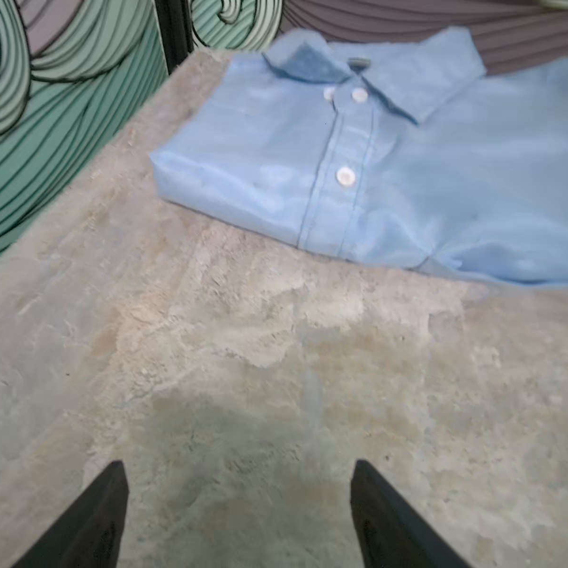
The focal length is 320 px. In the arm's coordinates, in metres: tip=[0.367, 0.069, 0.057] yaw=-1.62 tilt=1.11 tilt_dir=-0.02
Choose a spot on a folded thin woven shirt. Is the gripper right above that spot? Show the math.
Folded thin woven shirt: at (404, 162)
Spot straight below the gripper: (241, 497)
Gap right in the picture ≈ 0.103 m
Gap up in the picture ≈ 0.157 m
Picture right, in the arm's axes = (cos(yaw), sin(yaw)) = (cos(-1.62), sin(-1.62)) = (-0.049, -0.999)
Picture up, in the arm's axes = (-sin(yaw), cos(yaw)) = (0.999, -0.049)
Move = gap right * picture right + gap up * picture up = 0.103 * (-0.049, -0.999) + 0.157 * (0.999, -0.049) = (0.152, -0.111) m
Target = tip + move = (0.367, 0.069) + (0.152, -0.111) = (0.519, -0.042) m
Distance to move = sqrt(0.152^2 + (-0.111)^2) = 0.188 m
Lined up (within 0.02 m)? 0.188 >= 0.02, so no
